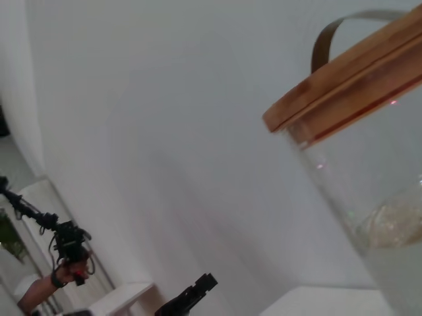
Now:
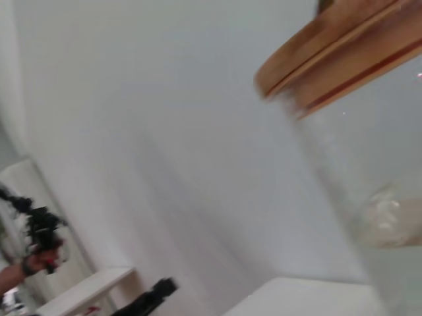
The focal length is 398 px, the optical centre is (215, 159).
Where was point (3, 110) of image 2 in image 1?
[20, 133]
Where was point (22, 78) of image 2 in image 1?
[38, 103]
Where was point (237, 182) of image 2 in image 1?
[250, 196]
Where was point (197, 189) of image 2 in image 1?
[212, 204]
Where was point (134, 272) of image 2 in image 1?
[154, 286]
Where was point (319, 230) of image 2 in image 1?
[331, 238]
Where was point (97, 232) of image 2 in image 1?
[115, 249]
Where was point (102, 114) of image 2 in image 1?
[118, 136]
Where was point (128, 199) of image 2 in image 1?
[146, 216]
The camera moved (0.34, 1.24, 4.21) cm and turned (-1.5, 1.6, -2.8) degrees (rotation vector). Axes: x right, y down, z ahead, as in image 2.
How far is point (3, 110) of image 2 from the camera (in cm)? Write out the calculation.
Match in image 1: (20, 133)
Lens distortion: small
With the camera's turn undone = (20, 133) rotated by (1.5, -1.6, 2.8) degrees = (7, 112)
Shift in x = 7 - 3 = 4 px, too small to triangulate
Depth: about 268.2 cm
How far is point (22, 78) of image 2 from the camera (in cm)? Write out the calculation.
Match in image 1: (38, 103)
Lens distortion: small
With the camera's turn undone = (38, 103) rotated by (1.5, -1.6, 2.8) degrees = (27, 83)
Shift in x = 27 - 22 = 5 px, too small to triangulate
Depth: about 181.4 cm
